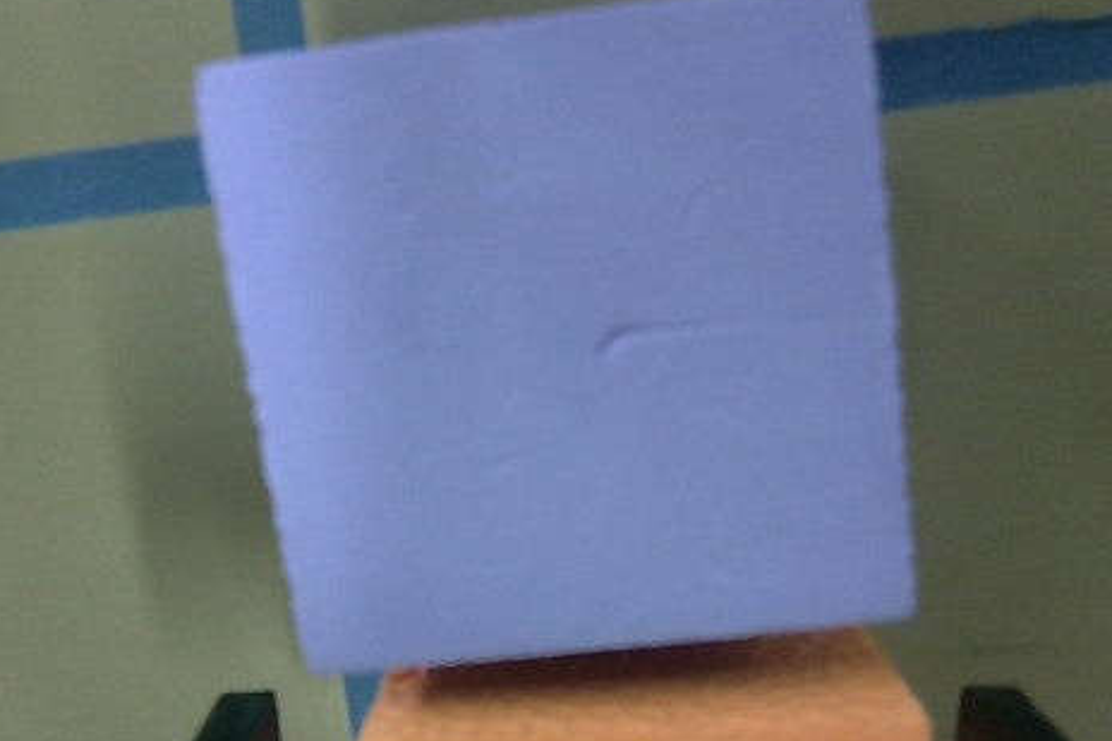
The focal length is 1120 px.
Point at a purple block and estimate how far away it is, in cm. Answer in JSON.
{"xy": [561, 293], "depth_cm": 10.3}
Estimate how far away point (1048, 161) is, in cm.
15.9
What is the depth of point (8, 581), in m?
0.179
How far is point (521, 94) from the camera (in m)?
0.101
